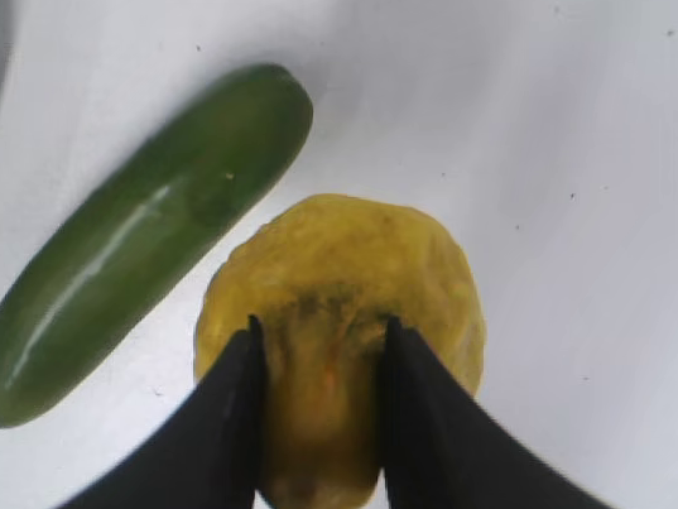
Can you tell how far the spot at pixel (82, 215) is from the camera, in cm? 21.2 centimetres
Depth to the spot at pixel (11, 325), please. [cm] 21.6 centimetres
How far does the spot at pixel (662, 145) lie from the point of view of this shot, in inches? 10.1 inches
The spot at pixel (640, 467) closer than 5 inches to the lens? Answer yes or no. no
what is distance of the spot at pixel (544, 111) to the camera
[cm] 24.9 centimetres
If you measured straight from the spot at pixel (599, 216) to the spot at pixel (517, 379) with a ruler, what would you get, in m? 0.079 metres
